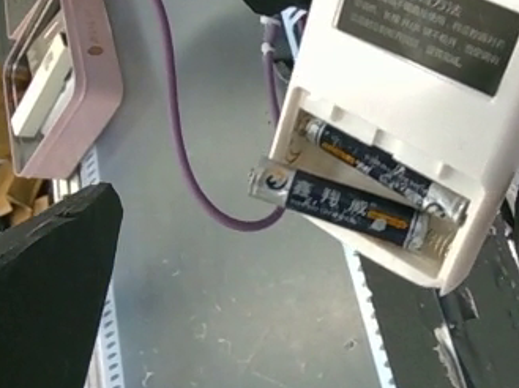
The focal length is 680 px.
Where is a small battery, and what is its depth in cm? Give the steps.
Pixel: (287, 186)
Opposite edges: (250, 174), (427, 234)
Apparent size = √((427 - 250)² + (234 - 174)²) = 187 px
True size ≈ 4.3 cm
Distance = focal length · true size / apparent size = 680 · 4.3 / 187 = 15.6 cm
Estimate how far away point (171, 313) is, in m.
0.64
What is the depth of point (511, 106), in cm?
13.0
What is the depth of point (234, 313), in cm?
56.8
